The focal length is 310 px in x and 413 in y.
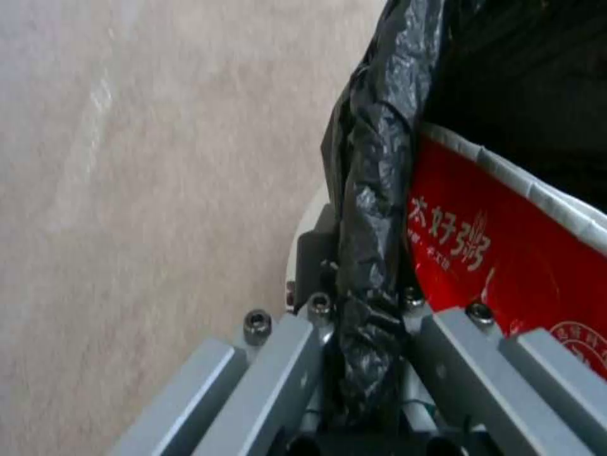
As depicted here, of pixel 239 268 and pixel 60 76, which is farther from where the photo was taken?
pixel 60 76

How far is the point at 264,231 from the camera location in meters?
0.436

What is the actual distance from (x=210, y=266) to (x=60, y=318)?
210 millimetres

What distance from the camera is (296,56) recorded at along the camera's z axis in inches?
20.44

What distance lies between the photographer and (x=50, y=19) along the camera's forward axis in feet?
1.947

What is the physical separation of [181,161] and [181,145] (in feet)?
0.076

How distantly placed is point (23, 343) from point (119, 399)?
5.92 inches

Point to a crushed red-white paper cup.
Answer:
(506, 254)

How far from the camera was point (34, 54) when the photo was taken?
56.8 cm

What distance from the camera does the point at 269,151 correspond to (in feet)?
1.532

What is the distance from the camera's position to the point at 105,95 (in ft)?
1.723

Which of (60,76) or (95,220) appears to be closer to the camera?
(95,220)

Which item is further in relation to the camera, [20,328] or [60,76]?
[60,76]

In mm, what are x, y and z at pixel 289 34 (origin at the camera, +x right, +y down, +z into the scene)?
(-24, -257, 537)

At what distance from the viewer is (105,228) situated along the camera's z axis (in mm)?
449

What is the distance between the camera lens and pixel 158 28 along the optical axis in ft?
1.855

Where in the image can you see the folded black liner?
(374, 158)

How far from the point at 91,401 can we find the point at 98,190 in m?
0.230

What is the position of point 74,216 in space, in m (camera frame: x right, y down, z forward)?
(-0.345, -0.016, 0.459)
